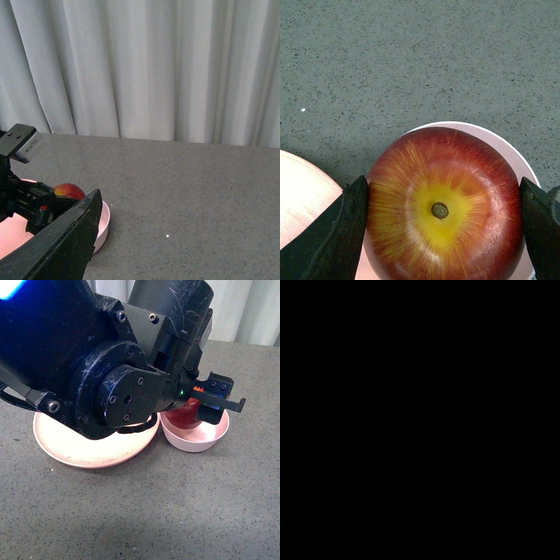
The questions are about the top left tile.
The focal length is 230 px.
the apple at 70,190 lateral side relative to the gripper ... Left.
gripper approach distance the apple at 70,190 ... 21.8 cm.
